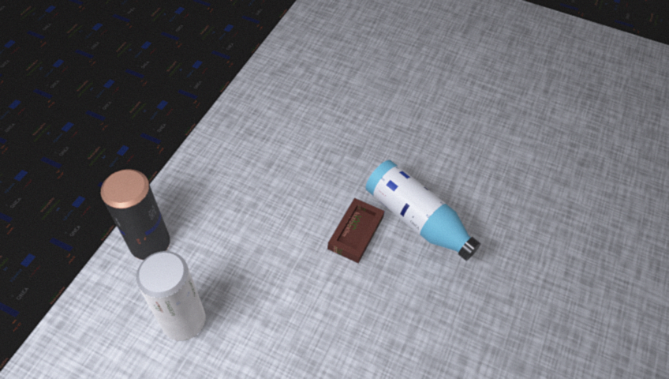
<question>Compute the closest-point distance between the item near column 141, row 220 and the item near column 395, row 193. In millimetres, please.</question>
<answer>269</answer>
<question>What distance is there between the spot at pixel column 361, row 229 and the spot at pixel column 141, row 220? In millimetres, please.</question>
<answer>282</answer>
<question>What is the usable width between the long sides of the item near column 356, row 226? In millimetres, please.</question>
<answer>29</answer>
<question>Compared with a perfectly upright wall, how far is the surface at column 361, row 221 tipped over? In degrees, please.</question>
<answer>90</answer>
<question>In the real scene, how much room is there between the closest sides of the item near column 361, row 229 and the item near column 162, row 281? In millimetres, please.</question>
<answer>176</answer>
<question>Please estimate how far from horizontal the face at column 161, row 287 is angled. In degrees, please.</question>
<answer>2</answer>
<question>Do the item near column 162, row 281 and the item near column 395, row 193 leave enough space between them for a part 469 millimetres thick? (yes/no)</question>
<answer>no</answer>
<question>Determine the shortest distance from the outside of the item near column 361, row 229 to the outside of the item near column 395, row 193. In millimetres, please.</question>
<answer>6</answer>
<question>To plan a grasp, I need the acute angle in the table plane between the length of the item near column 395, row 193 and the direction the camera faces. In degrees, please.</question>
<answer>48</answer>
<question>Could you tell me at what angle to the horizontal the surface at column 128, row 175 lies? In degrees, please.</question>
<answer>0</answer>
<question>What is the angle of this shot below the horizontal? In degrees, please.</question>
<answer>56</answer>
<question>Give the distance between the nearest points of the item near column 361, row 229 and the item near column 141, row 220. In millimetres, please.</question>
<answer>207</answer>
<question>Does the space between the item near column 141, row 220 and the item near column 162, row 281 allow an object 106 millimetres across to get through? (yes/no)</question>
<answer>no</answer>
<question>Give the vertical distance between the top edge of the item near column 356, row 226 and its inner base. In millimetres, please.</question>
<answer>9</answer>
